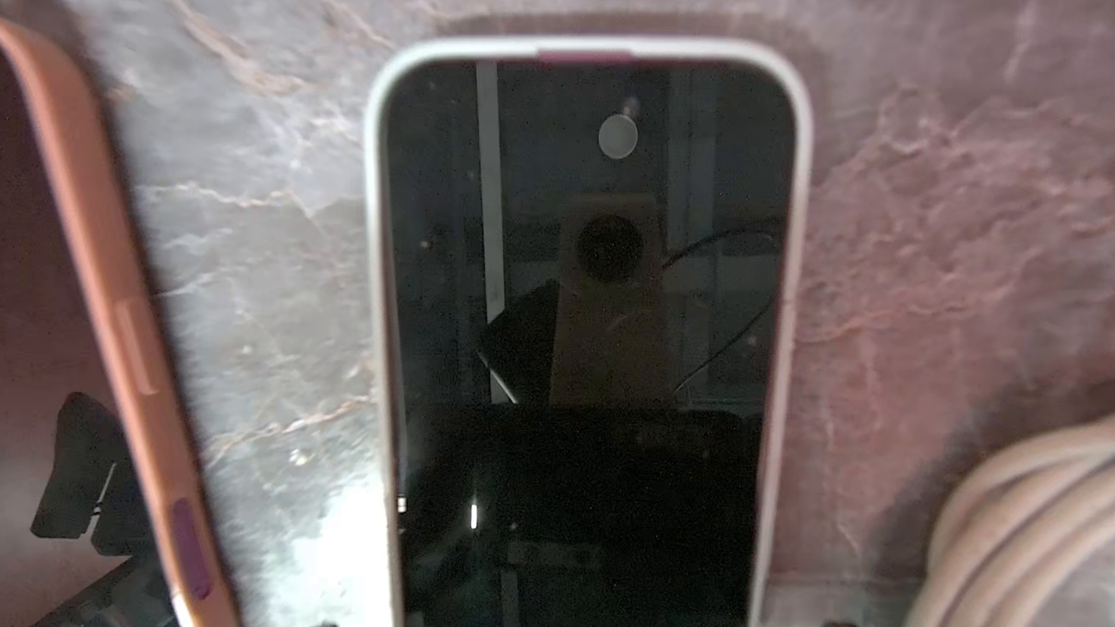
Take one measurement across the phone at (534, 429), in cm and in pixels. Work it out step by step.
True size ≈ 7.4 cm
Edges: (380, 428), (781, 433)
Size in the image = √((781 − 380)² + (433 − 428)²) = 401 px
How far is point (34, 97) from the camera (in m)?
0.086
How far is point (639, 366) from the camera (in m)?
0.091
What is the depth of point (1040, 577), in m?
0.091
